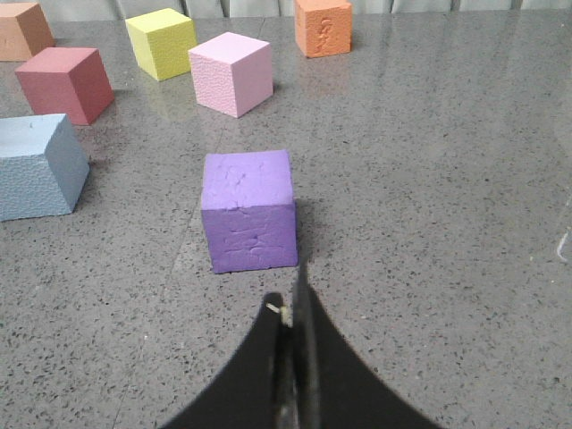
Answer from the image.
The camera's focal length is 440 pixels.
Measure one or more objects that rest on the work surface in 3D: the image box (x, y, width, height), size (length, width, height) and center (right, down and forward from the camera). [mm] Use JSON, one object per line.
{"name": "purple cube", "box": [201, 150, 97, 123], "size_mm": [57, 56, 60], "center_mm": [-24, 0, 305]}

